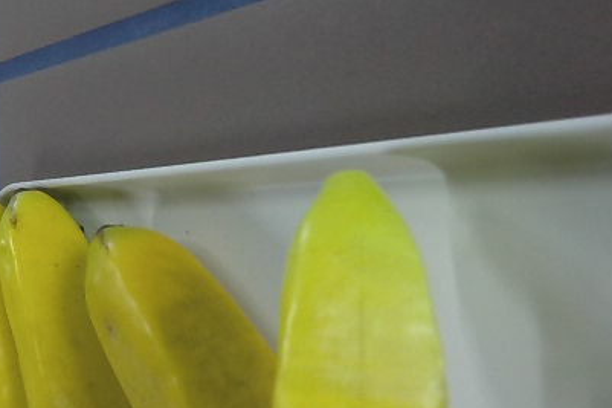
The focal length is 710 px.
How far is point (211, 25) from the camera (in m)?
0.244
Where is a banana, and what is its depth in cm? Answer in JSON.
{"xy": [193, 361], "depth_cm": 20.3}
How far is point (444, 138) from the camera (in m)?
0.175
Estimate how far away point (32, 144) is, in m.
0.326
